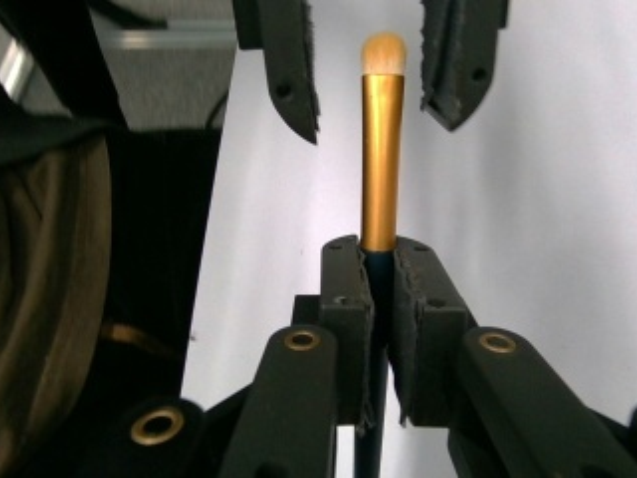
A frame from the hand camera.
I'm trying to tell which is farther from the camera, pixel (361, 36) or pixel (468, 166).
pixel (361, 36)
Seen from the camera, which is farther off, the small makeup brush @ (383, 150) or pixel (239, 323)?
pixel (239, 323)
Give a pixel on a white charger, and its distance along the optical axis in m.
no white charger in this image
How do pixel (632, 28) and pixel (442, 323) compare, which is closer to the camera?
pixel (442, 323)
